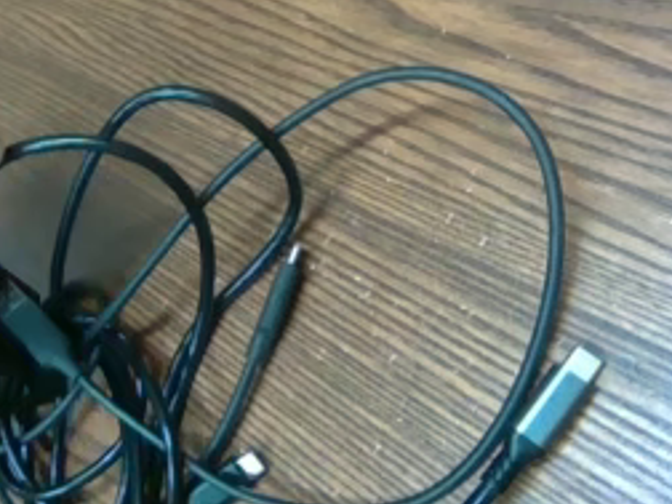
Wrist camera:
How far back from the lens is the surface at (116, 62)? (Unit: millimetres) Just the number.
358
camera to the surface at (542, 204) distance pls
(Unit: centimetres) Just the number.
25.6
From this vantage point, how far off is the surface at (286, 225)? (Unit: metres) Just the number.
0.291
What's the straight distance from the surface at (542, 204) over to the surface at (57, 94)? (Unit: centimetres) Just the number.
22.4
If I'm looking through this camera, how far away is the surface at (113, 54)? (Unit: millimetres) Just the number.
361
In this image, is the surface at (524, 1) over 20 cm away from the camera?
Yes.
